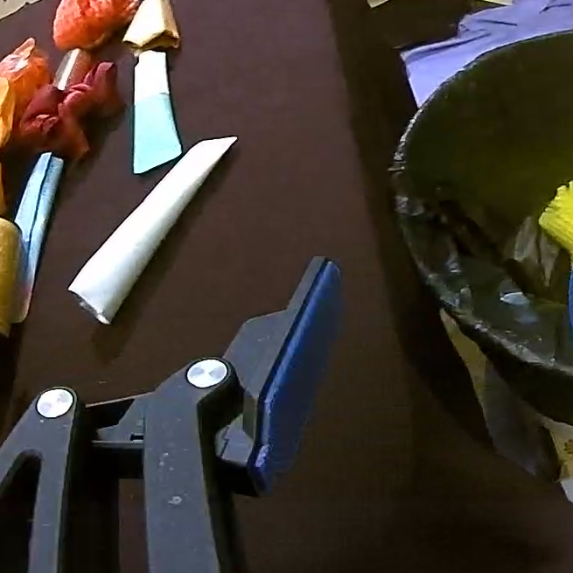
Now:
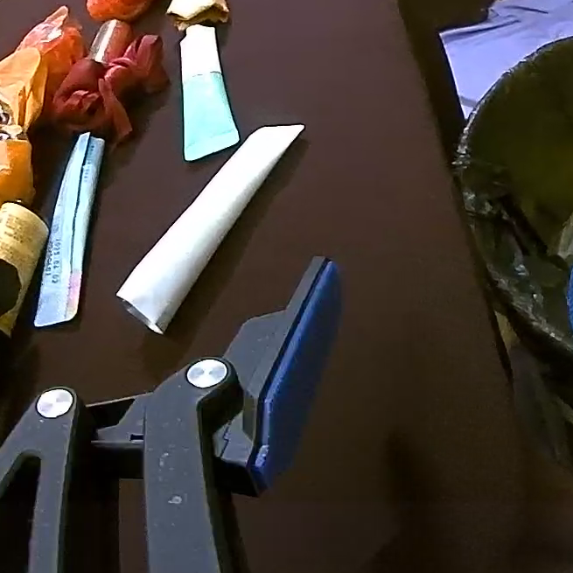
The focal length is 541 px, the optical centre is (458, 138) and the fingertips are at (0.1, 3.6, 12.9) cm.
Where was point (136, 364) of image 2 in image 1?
[90, 356]
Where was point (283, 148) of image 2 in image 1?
[215, 158]
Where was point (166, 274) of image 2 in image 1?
[112, 271]
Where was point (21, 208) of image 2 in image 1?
out of view
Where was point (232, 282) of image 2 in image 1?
[168, 277]
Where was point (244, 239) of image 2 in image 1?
[180, 240]
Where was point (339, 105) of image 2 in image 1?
[276, 120]
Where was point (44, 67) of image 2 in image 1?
[12, 95]
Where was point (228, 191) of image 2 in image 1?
[166, 198]
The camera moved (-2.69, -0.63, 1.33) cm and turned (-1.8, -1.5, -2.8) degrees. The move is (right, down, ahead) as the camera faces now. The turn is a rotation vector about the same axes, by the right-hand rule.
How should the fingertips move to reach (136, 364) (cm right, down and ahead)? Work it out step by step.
In image 1: (90, 356)
Lens distortion: too large to triangulate
Estimated depth ≈ 13.0 cm
Right of the camera ≈ -9.6 cm
Down from the camera ≈ 6.7 cm
From the fingertips = (right, down, depth) - fingertips = (-9.6, 6.7, 13.0) - (0.1, 3.6, 12.9) = (-9.7, 3.1, 0.1) cm
Between the fingers? no
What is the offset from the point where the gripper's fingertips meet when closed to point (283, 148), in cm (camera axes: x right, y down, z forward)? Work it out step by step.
In image 1: (215, 158)
Lens distortion: too large to triangulate
Estimated depth ≈ 18.6 cm
Right of the camera ≈ -6.3 cm
Down from the camera ≈ 0.3 cm
From the fingertips = (right, down, depth) - fingertips = (-6.3, 0.3, 18.6) - (0.1, 3.6, 12.9) = (-6.4, -3.3, 5.7) cm
Between the fingers? no
